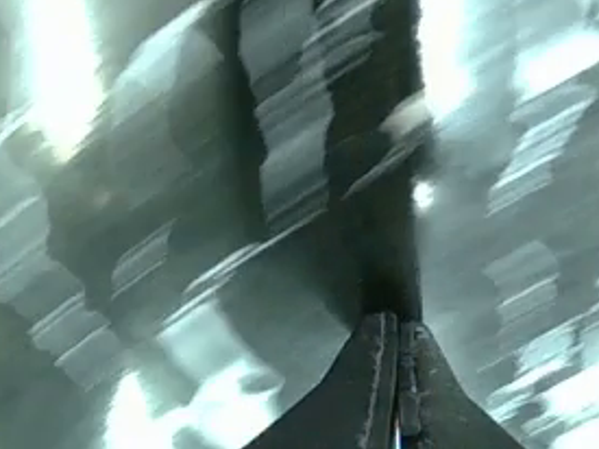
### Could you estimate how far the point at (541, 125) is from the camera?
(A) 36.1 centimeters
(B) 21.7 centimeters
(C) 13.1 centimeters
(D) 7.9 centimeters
C

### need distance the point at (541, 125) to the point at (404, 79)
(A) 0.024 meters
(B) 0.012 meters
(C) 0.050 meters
A

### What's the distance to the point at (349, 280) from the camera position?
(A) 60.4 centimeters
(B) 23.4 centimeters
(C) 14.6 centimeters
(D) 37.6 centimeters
C

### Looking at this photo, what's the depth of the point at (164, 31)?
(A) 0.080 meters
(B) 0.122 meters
B

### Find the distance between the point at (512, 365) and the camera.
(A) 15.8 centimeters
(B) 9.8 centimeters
A

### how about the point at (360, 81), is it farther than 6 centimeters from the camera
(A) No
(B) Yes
B

